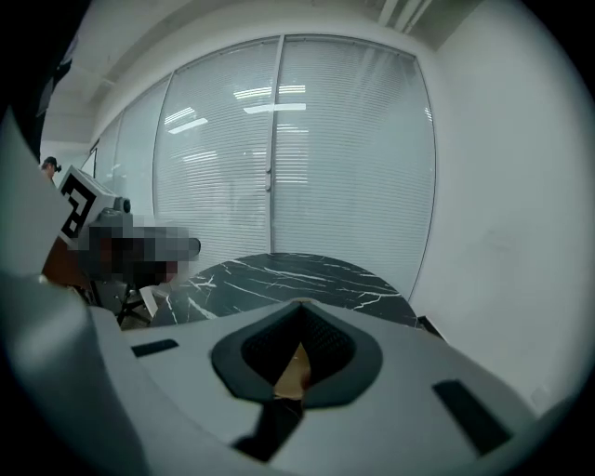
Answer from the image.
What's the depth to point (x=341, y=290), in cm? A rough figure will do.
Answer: 45cm
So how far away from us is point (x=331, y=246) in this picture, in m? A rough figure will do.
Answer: 0.85m
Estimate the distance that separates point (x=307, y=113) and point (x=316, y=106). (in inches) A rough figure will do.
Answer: 3in
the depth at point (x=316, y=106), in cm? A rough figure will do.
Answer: 66cm
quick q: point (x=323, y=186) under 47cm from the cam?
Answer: no
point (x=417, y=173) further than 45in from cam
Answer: no
